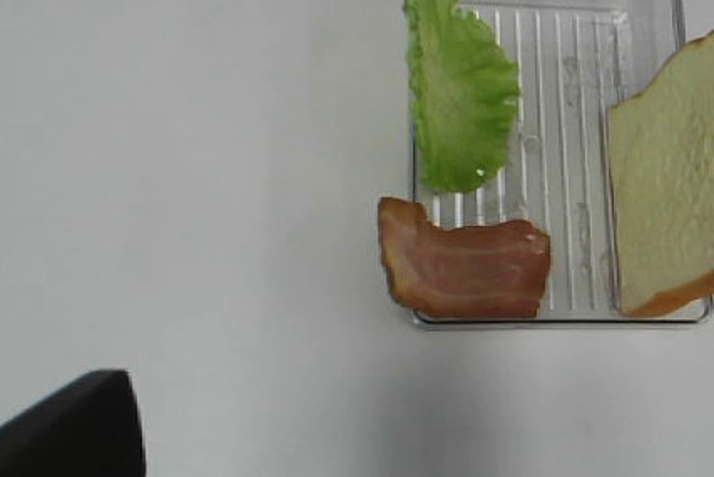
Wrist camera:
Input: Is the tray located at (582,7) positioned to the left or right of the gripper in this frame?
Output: Right
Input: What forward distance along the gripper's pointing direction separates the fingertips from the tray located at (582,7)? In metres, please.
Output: 0.358 metres
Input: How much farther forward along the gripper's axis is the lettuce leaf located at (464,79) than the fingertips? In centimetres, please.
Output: 31.1 centimetres
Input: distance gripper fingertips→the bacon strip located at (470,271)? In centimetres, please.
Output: 26.9 centimetres
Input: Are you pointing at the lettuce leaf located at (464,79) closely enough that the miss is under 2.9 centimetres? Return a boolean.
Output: True
